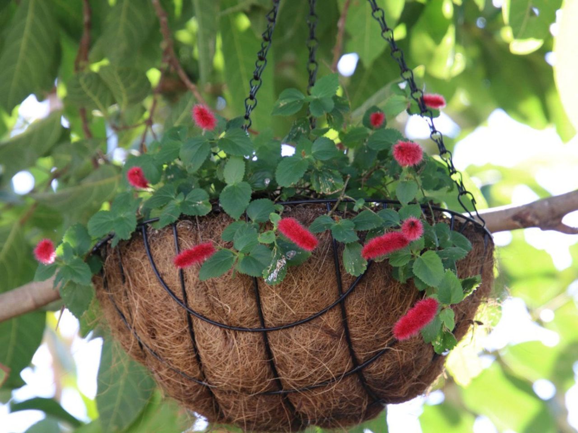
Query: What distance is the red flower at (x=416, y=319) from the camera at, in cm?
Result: around 78.5 centimeters
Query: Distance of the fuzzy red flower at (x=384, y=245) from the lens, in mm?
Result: around 789 millimeters
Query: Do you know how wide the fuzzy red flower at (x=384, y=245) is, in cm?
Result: around 1.4 centimeters
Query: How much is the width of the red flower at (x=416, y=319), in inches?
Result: around 0.6 inches
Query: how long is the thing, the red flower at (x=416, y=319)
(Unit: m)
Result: around 0.041 meters
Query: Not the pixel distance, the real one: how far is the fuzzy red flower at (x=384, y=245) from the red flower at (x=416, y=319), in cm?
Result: around 6.0 centimeters
